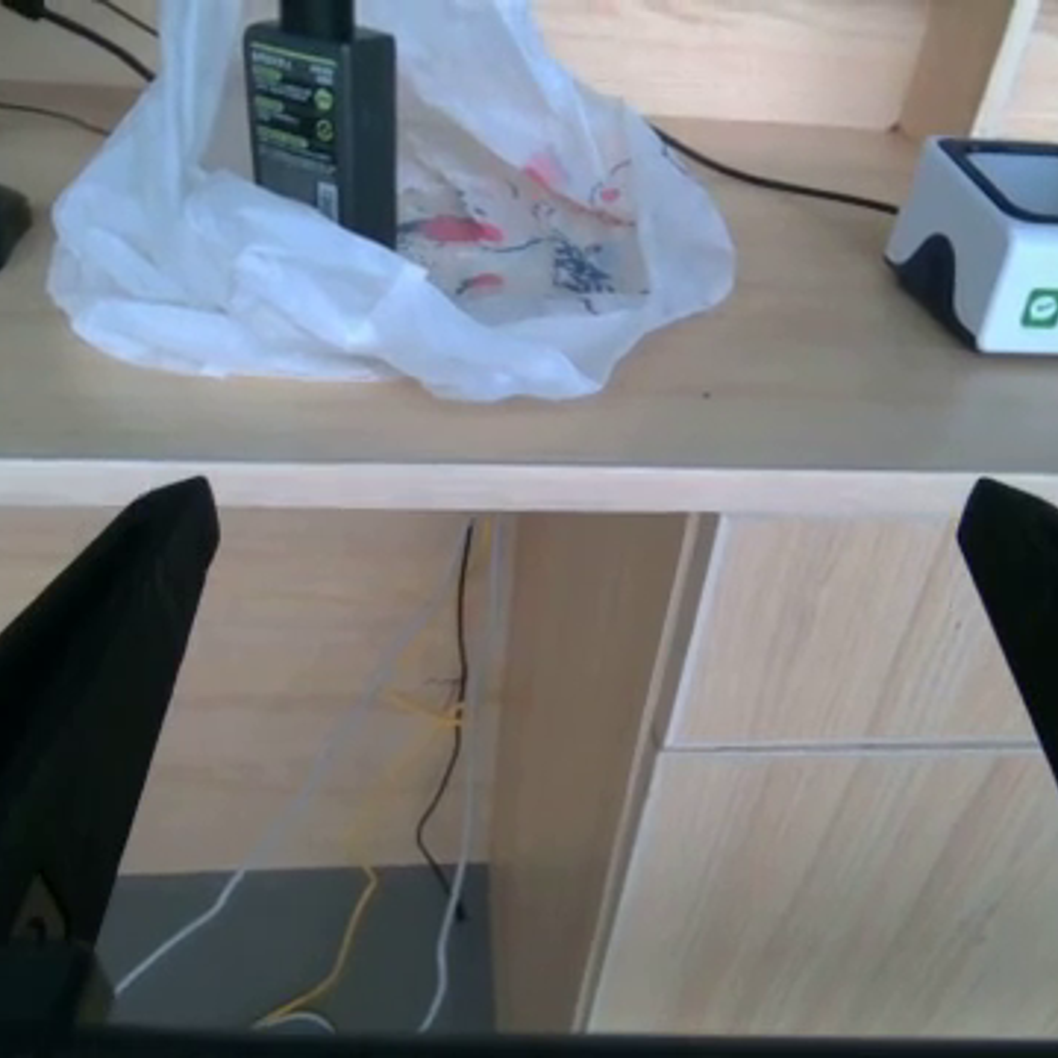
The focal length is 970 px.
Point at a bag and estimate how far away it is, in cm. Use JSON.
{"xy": [562, 245], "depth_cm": 49.4}
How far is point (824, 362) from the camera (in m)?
0.420
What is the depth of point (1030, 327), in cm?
42.8
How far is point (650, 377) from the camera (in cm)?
39.8
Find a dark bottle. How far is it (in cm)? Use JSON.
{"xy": [321, 60], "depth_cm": 40.5}
